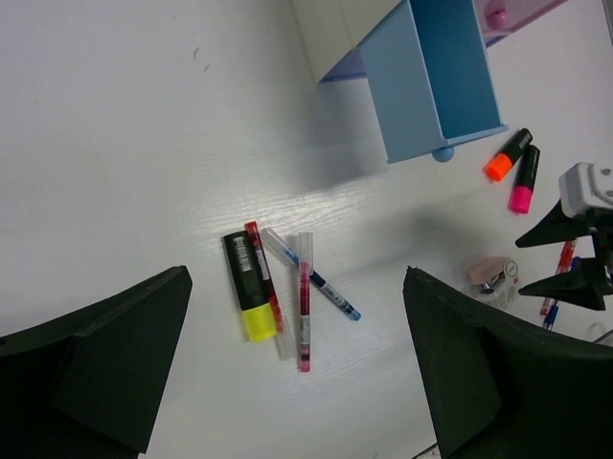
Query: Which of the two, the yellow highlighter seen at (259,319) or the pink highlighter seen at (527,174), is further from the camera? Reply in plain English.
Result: It's the pink highlighter.
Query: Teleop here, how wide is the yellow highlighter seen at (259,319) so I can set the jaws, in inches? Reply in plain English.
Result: Just about 1.0 inches.
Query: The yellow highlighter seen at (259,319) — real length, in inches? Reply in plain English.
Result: Best guess, 4.1 inches.
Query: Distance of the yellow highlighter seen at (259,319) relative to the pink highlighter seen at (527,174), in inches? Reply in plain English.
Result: Close to 16.9 inches.
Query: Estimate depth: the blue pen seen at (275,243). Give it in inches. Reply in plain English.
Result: Close to 14.8 inches.
